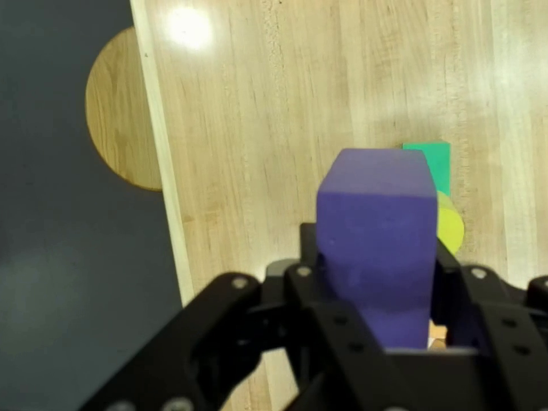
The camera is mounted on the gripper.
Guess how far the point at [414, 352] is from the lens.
94 mm
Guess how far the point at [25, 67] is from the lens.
1835 mm
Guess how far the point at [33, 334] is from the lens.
2084 mm
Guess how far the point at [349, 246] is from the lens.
135 mm
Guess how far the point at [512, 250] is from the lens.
393 mm
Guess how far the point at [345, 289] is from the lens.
139 mm
